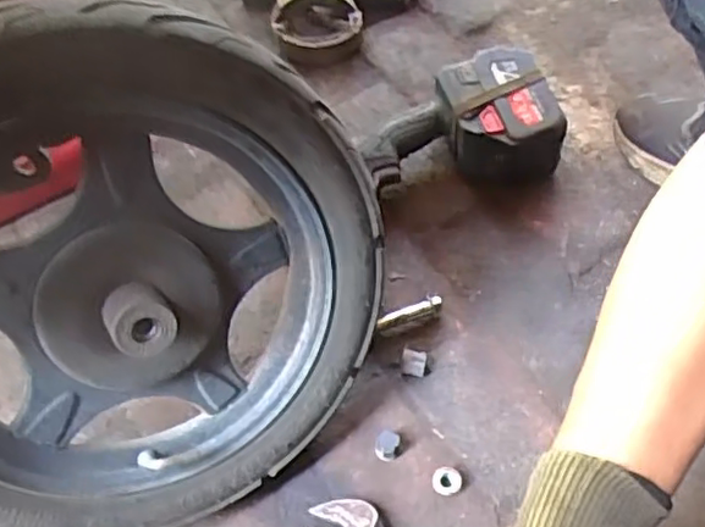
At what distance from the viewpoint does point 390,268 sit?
702 millimetres

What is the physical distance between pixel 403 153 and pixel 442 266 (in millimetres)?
122

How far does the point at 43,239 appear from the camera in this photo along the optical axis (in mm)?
463

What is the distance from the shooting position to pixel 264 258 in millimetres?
536

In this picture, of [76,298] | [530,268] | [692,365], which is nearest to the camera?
[692,365]

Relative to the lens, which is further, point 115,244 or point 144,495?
point 144,495

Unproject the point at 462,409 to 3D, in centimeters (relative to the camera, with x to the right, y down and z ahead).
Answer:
(9.4, 12.5, 62.5)

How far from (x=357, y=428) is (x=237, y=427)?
0.359 ft

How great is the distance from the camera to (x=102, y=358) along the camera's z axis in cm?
49.1

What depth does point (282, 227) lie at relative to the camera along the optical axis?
0.537 metres

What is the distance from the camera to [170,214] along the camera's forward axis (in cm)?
49.1

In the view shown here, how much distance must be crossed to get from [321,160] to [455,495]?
0.286 metres

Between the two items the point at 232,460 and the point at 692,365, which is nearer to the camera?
the point at 692,365

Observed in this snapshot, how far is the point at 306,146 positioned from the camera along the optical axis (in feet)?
1.634

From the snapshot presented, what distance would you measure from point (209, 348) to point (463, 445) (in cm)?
22.7

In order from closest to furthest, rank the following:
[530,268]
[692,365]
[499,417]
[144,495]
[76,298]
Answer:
[692,365] < [76,298] < [144,495] < [499,417] < [530,268]

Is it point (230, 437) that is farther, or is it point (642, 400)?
point (230, 437)

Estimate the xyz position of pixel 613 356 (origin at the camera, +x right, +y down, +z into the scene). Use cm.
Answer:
(12.6, 4.5, 34.7)

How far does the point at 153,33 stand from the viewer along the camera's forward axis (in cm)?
43.2

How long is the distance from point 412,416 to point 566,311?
0.591ft

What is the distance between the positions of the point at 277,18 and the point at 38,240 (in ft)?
1.655

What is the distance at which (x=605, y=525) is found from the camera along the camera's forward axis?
0.306 m

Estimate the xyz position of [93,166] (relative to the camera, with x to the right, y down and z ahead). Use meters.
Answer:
(-0.150, -0.055, 0.465)
